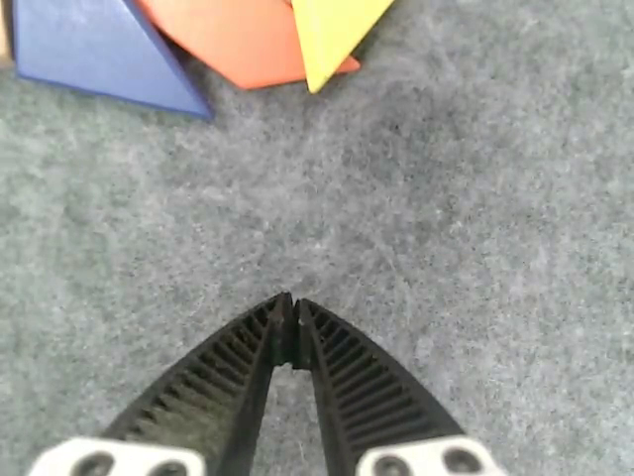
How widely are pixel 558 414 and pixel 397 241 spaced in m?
0.09

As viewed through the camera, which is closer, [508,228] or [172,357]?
[172,357]

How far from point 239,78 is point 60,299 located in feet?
0.25

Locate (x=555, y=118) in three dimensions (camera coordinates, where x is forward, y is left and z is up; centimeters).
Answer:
(16.3, -8.8, 4.1)

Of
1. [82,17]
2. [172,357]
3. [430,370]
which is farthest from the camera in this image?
[430,370]

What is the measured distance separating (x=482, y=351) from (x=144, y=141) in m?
0.13

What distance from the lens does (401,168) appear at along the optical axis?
147 millimetres

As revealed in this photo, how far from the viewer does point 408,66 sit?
0.15m

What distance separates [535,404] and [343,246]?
0.09 m

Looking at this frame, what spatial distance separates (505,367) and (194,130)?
129 millimetres

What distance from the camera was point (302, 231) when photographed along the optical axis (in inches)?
5.41

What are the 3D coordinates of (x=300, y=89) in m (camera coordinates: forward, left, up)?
(0.137, 0.003, 0.043)

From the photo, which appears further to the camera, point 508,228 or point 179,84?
point 508,228

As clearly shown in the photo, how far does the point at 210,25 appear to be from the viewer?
0.12m

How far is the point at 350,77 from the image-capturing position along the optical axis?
0.14 metres

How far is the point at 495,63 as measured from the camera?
156 mm

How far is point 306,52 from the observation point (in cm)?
11.9

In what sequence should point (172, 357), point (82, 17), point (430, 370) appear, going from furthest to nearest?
point (430, 370), point (172, 357), point (82, 17)

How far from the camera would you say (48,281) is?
119mm

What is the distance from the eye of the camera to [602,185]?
16.9cm

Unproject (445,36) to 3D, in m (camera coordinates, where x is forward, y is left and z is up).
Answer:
(0.151, -0.044, 0.065)

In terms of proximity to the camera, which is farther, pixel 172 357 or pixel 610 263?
pixel 610 263

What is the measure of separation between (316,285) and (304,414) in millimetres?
39
